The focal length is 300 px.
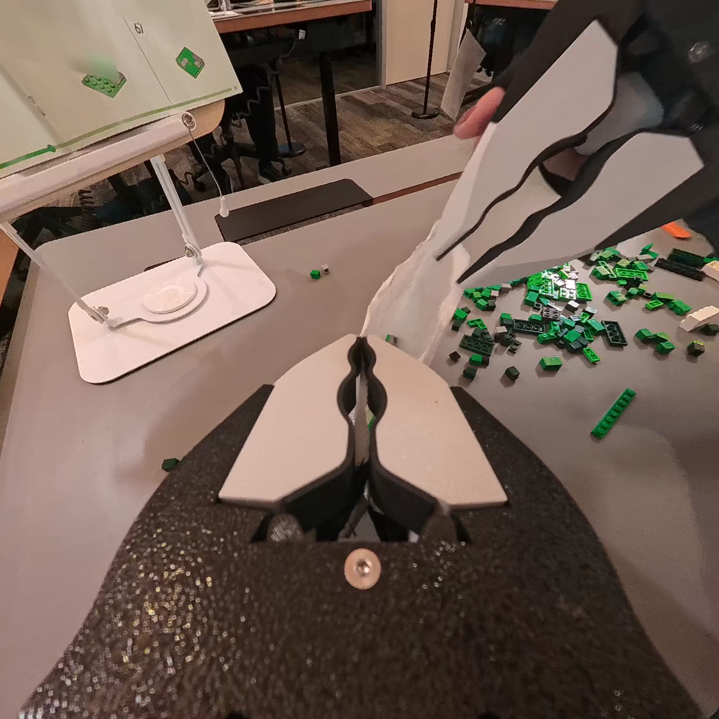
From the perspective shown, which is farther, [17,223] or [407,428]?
[17,223]

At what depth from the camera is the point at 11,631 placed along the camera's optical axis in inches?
7.78

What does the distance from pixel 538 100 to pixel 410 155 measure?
0.59 metres

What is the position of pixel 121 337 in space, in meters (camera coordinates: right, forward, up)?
(-0.272, 0.345, 0.025)

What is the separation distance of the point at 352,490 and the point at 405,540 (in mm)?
51

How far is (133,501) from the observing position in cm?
24.3

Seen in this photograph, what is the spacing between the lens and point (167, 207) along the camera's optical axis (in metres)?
1.53

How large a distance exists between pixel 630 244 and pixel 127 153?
583 mm

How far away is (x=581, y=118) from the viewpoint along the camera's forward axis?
4.54 inches

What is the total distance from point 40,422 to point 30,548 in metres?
0.12

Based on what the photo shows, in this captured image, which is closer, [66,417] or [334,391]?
[334,391]

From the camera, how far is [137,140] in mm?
257

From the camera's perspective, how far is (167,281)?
39.2cm

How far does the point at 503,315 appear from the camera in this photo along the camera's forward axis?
33.5 cm

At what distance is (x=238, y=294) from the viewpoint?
1.251ft

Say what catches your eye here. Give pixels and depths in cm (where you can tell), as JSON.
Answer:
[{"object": "open instruction booklet", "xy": [117, 66]}, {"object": "long green plate", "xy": [614, 413], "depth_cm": 26.1}, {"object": "grey table", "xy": [230, 404]}, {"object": "crumpled white paper bag", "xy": [408, 307], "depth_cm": 14.9}, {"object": "white stand", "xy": [171, 307], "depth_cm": 36.1}]

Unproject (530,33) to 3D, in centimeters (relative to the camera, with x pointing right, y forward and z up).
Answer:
(111.3, 196.0, 211.8)

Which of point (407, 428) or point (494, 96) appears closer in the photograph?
point (407, 428)
